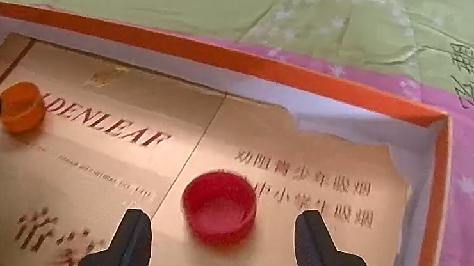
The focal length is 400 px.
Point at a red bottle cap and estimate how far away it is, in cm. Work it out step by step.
Pixel: (218, 208)
Endpoints: (219, 170), (219, 247)
Size in the image = 247 - 170 = 77 px
True size ≈ 3.3 cm
Distance from the camera = focal length · true size / size in the image = 400 · 3.3 / 77 = 17.1 cm
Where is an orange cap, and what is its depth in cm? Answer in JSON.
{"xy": [24, 106], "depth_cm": 21.0}
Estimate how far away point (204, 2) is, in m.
0.27
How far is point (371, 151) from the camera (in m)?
0.18
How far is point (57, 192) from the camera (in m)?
0.18
